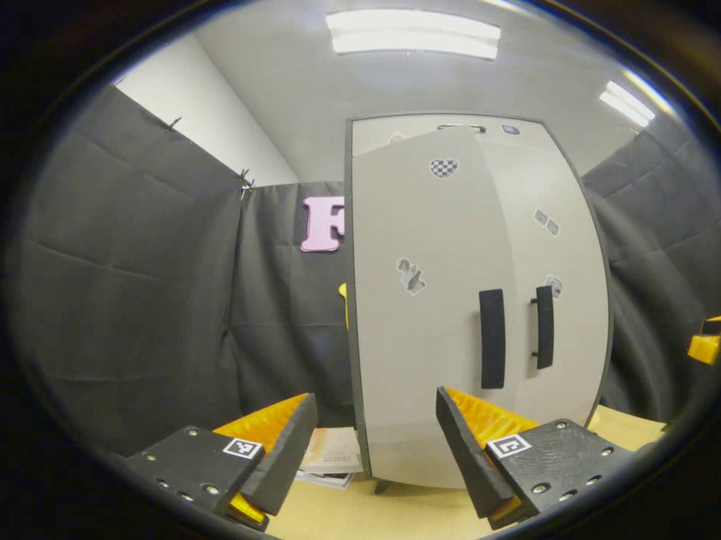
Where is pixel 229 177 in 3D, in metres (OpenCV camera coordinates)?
(-0.744, -0.593, 1.116)

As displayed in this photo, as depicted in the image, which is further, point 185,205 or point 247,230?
point 247,230

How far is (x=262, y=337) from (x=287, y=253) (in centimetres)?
47.4

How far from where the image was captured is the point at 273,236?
1.14 m

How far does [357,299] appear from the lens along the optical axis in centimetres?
42.5

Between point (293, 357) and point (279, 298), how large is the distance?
317 millimetres

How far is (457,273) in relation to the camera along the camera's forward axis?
13.62 inches

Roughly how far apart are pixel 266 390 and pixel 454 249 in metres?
1.11

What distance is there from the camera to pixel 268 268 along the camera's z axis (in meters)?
1.10

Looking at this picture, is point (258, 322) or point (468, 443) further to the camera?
point (258, 322)

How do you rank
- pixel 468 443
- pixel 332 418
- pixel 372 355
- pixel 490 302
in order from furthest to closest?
pixel 332 418 > pixel 372 355 > pixel 490 302 > pixel 468 443

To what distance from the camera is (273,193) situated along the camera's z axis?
1197mm

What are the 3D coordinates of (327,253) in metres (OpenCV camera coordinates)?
(-0.162, -0.089, 1.146)

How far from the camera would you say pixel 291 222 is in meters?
1.16

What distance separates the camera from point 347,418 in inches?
37.20

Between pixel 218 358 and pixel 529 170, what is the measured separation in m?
1.34

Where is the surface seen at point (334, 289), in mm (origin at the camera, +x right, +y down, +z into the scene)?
(-121, 105, 1108)

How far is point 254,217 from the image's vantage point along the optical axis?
1151mm

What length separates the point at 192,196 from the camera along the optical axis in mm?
871

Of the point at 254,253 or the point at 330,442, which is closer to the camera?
the point at 330,442

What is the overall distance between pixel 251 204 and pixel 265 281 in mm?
494

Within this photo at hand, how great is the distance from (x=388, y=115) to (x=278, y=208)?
0.81 m

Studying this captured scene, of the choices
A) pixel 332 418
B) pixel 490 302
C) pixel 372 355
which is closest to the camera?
pixel 490 302
